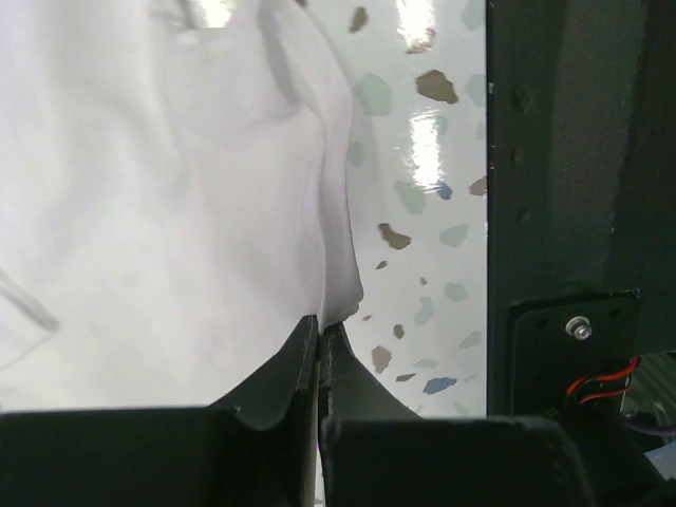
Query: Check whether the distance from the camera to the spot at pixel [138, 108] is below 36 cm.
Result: yes
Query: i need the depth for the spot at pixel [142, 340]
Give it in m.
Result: 0.235 m
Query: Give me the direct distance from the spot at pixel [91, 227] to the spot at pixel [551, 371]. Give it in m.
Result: 0.268 m
